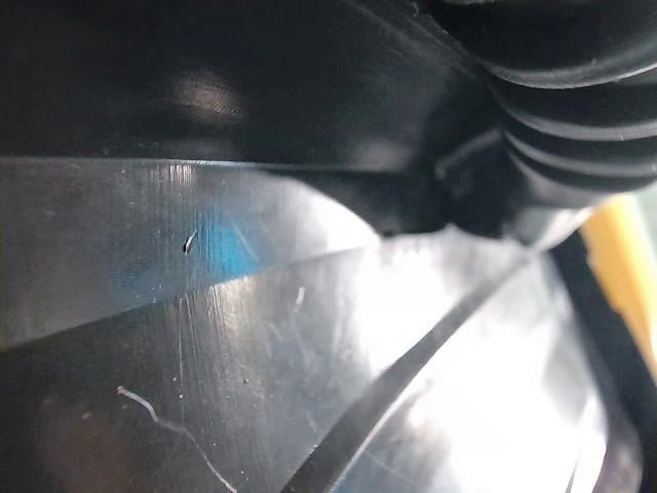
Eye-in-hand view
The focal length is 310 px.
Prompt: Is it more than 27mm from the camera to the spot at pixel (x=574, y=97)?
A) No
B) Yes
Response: B) Yes

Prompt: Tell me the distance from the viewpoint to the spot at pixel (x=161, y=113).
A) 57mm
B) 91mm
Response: A) 57mm

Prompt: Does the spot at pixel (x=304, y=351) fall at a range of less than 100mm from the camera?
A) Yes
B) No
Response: A) Yes

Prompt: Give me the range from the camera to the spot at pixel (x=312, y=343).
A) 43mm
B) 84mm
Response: B) 84mm

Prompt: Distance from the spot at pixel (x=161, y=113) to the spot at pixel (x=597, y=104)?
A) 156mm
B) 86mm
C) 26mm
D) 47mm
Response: B) 86mm

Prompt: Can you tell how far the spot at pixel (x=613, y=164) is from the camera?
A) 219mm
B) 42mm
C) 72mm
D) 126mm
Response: C) 72mm

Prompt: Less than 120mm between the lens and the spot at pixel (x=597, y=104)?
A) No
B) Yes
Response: B) Yes

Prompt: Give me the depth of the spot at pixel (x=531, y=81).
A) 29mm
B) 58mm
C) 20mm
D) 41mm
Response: B) 58mm

